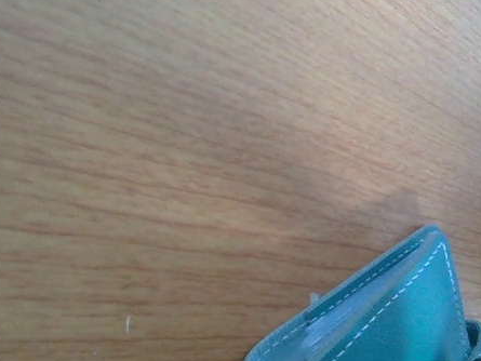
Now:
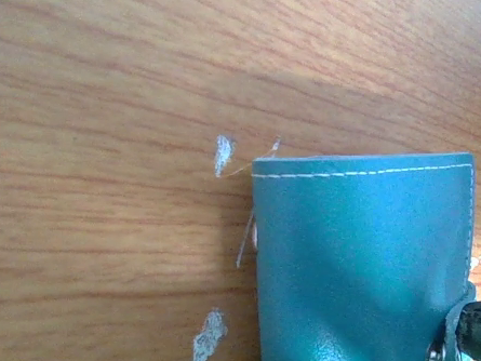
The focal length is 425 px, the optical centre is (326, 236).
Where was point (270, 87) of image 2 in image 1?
[348, 249]
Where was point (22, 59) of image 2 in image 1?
[192, 260]
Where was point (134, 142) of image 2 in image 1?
[253, 306]
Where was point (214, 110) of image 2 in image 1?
[308, 274]
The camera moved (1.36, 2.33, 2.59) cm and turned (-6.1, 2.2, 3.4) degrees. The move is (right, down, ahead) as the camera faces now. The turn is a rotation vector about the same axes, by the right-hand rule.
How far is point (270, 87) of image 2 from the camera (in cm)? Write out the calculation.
In image 1: (348, 249)
Lens distortion: small
Corrected for the turn = (348, 249) rotated by (6.1, -2.2, -3.4) degrees = (331, 203)
Shift in y = 203 - 87 = 116 px
Pixels from centre = 203 - 236 = -33 px
Depth = (focal length * move down - pixels from centre * move ahead) / shift = (425 * 2.33 - (-33) * 2.59) / 116 = (990.25 - (-85.47)) / 116 = 1075.72 / 116 = 9.3 cm
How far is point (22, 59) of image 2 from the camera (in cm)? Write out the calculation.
In image 1: (192, 260)
Lens distortion: too large to triangulate
Depth ~ 6.2 cm
